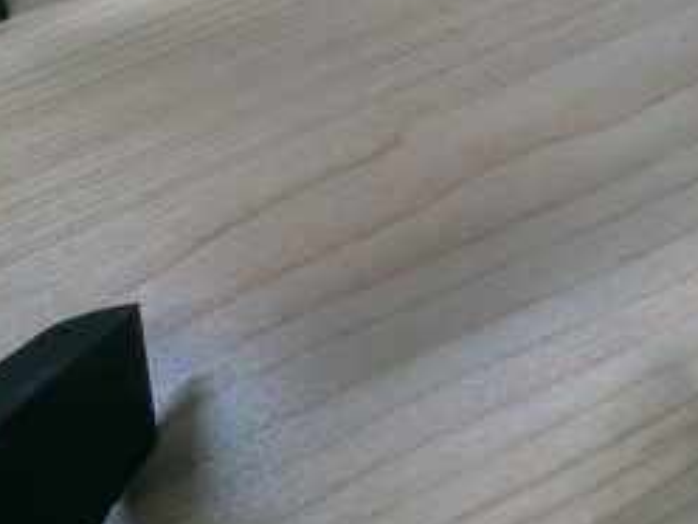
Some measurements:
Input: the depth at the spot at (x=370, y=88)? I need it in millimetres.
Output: The distance from the camera to the spot at (x=370, y=88) is 182 mm.
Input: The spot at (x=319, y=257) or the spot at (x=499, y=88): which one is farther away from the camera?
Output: Looking at the spot at (x=319, y=257) and the spot at (x=499, y=88), the one further back is the spot at (x=499, y=88).
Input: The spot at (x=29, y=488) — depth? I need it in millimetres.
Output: The picture puts the spot at (x=29, y=488) at a depth of 70 mm.
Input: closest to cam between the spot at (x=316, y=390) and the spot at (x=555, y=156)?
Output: Of the spot at (x=555, y=156) and the spot at (x=316, y=390), the one nearer the lens is the spot at (x=316, y=390).
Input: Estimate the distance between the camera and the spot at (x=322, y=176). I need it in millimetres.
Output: The range from the camera to the spot at (x=322, y=176) is 167 mm.
